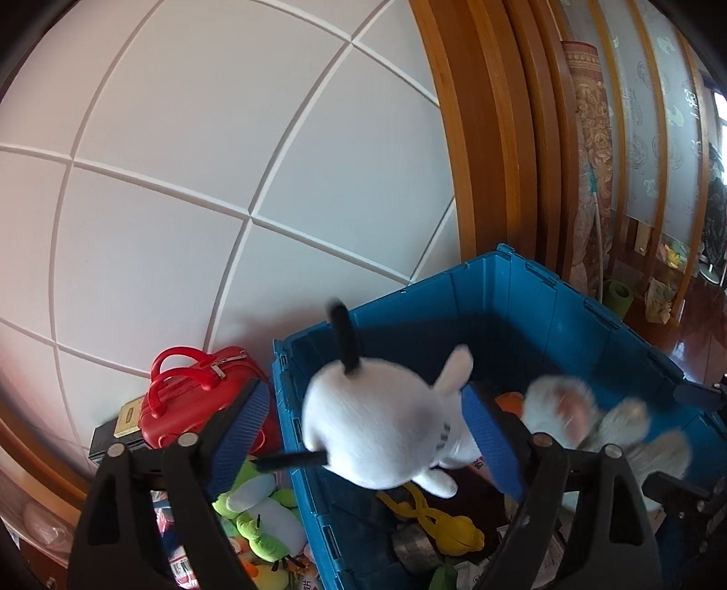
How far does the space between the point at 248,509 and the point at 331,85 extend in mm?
733

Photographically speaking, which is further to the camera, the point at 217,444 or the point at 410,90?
the point at 410,90

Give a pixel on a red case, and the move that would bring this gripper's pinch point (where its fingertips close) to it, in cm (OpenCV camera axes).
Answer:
(200,395), offset (-27.8, 11.5, 27.3)

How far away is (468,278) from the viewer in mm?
420

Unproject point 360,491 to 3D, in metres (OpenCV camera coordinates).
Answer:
(-0.003, 0.221, 0.284)

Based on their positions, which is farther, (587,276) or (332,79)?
(587,276)

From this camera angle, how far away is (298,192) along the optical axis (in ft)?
1.545

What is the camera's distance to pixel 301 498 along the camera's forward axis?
7.81 inches

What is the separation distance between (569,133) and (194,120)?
869mm

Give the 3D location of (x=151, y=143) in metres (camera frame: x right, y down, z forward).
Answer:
(-0.356, -0.277, 0.307)

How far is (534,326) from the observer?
1.236ft

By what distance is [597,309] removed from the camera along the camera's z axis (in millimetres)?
254

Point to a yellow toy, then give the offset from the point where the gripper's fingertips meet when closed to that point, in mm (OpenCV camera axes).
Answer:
(435, 522), offset (86, 217, 118)

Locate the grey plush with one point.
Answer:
(585, 417)

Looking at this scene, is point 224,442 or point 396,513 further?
point 396,513

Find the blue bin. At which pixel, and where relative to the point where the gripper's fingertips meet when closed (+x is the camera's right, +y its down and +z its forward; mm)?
[522,308], offset (255, -33, 265)

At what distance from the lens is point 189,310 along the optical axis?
47.6 centimetres

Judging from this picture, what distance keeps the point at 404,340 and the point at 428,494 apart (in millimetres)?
234

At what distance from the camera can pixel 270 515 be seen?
1.067 ft

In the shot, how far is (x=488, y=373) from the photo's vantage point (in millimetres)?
543

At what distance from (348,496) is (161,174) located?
0.541 meters

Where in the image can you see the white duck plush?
(386, 431)

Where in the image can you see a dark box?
[109,436]
